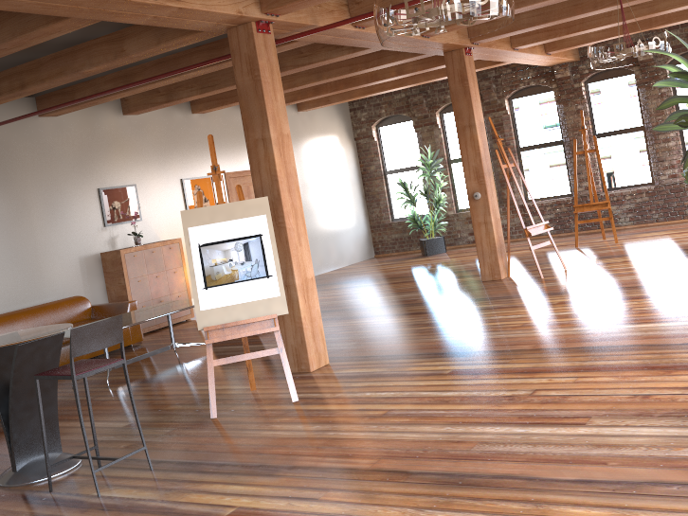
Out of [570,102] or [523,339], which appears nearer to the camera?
[523,339]

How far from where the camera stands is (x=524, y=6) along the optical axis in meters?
8.77

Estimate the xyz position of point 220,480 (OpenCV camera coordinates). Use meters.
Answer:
(-0.70, 1.26, 4.91)

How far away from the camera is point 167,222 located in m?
12.8

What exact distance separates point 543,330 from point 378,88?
8365 millimetres

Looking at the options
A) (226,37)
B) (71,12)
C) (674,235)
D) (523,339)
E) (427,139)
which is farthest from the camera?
(427,139)

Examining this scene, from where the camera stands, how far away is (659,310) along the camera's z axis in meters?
7.44

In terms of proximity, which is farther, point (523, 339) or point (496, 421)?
point (523, 339)

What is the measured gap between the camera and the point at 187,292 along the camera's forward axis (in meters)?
12.4

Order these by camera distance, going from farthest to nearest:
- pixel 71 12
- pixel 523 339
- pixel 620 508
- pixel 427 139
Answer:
pixel 427 139 → pixel 523 339 → pixel 71 12 → pixel 620 508

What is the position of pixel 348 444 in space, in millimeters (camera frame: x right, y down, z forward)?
(27, 1116, 5153)

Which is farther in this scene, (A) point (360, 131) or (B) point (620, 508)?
(A) point (360, 131)

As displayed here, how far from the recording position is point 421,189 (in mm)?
17043

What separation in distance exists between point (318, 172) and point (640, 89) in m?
6.09

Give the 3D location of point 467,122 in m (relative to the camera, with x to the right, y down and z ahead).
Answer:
(1.63, -1.78, 10.91)

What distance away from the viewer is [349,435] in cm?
534

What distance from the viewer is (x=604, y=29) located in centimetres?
1258

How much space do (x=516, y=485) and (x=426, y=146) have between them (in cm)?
1304

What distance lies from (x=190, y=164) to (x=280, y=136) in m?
6.31

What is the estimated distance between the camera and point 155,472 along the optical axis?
17.3 feet

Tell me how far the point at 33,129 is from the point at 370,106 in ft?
25.8

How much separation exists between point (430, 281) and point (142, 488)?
755cm

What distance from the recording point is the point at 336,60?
10311mm
